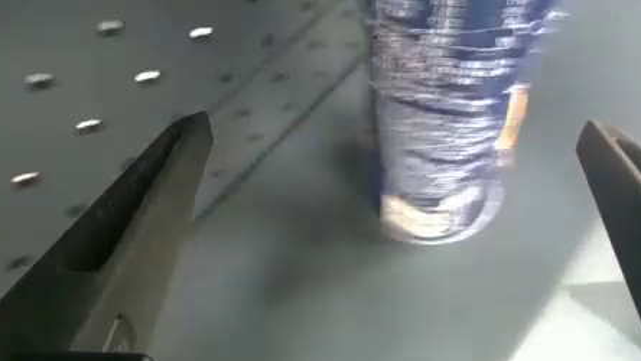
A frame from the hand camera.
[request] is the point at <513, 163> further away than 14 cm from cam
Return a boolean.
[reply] True
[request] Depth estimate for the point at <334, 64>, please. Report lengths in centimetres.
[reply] 24.1 cm.
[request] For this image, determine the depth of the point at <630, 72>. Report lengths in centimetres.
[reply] 25.7 cm.
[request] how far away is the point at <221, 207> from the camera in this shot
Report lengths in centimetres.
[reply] 23.5 cm.
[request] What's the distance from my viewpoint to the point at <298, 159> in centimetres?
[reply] 24.4 cm.
